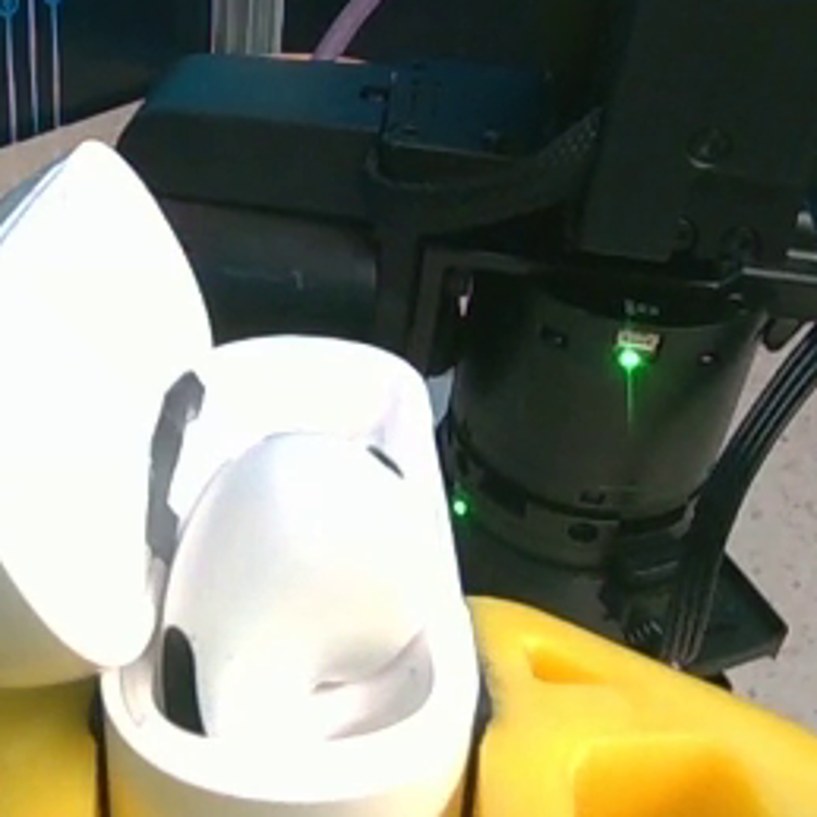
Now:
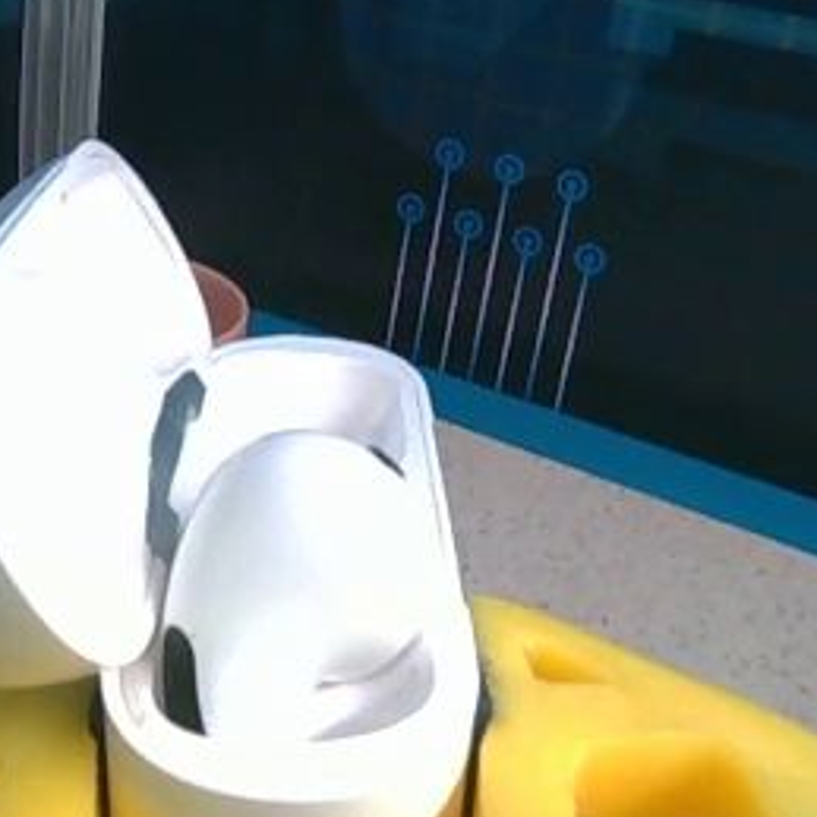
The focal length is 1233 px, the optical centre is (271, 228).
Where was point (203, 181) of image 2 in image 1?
[387, 5]
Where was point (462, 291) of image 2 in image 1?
hidden
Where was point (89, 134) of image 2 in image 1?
out of view
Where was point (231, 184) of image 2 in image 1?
[414, 7]
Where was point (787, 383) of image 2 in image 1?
out of view
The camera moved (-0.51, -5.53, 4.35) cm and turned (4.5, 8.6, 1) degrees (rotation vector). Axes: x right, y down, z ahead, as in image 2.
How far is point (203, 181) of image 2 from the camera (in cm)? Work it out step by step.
Same point in image 1: (387, 5)
Lens distortion: small
Without the rotation = (387, 5) rotated by (-4.5, -8.6, -1) degrees = (198, 104)
Disparity in y = 104 - 181 = -77 px
Pixels from centre = 104 - 228 = -124 px
Depth = (focal length * move down - pixels from centre * move ahead) / disparity = (1233 * (-5.53) - (-124) * 4.35) / (-77) = (-6818.49 - (-539.4)) / (-77) = -6279.09 / (-77) = 81.5 cm
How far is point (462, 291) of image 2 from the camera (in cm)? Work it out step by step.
Same point in image 1: hidden, so can't triangulate
Estimated depth ~ 73.5 cm
